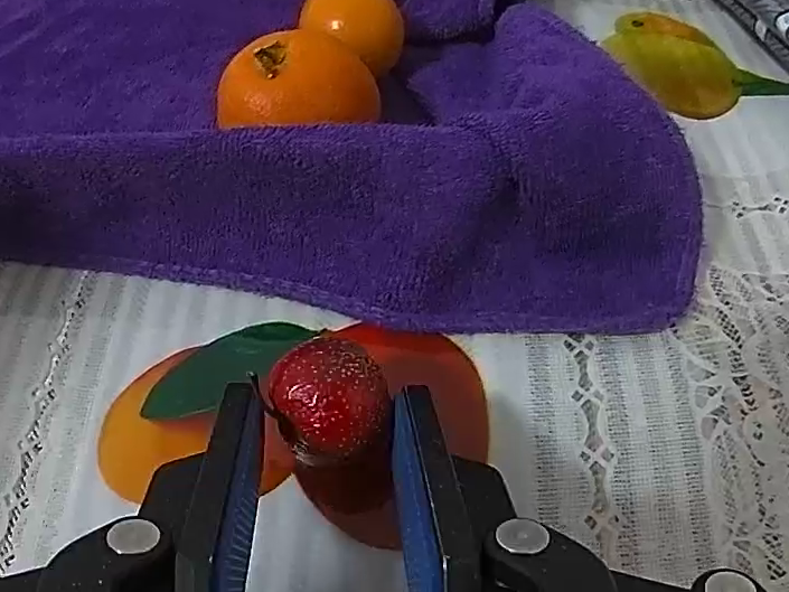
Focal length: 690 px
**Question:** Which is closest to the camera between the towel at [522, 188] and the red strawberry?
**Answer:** the red strawberry

